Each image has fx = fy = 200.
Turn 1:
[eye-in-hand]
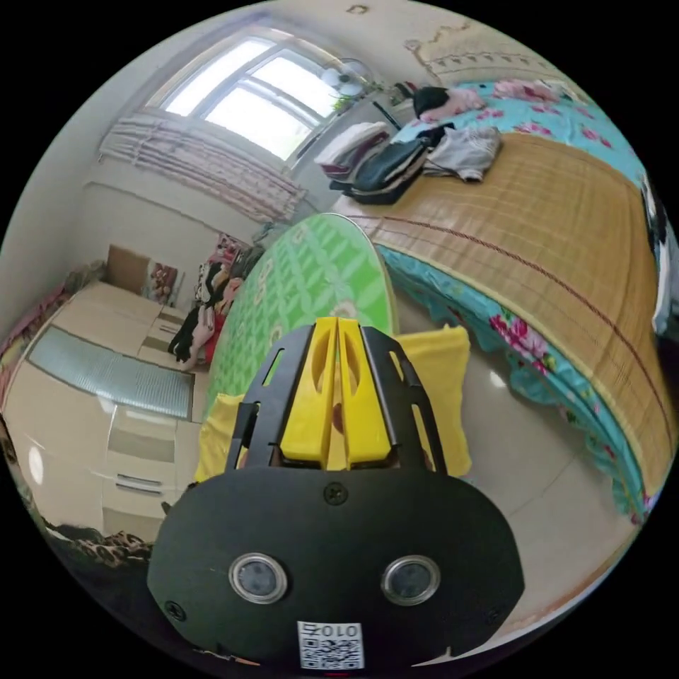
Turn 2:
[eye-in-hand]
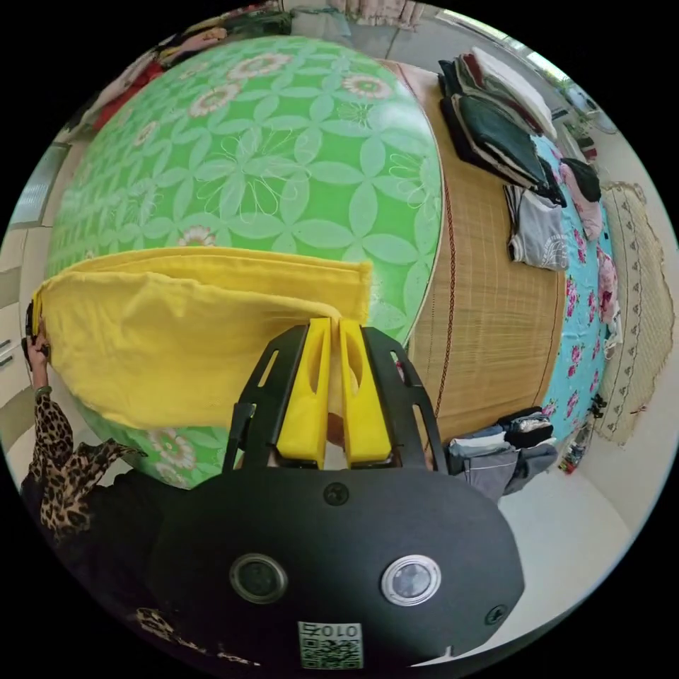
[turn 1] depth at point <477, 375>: 92.7 centimeters
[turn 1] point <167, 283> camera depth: 223.4 centimeters
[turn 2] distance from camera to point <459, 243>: 57.9 centimeters
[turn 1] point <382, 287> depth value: 27.2 centimeters
